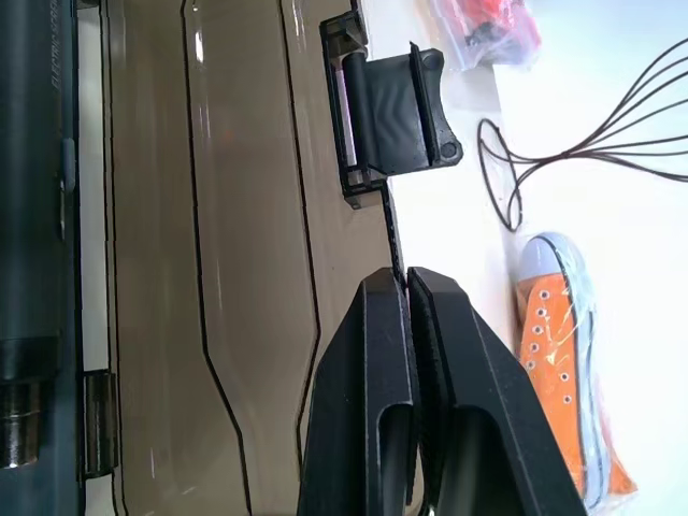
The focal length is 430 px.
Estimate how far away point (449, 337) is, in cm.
6.8
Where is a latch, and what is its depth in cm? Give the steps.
Location: (392, 131)
Edge pixels: (331, 113), (439, 91)
Apparent size = √((439 - 331)² + (113 - 91)²) = 110 px
Physical size ≈ 2.9 cm
Depth = focal length · physical size / apparent size = 430 · 2.9 / 110 = 11.3 cm
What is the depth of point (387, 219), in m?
0.117
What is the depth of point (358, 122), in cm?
10.7
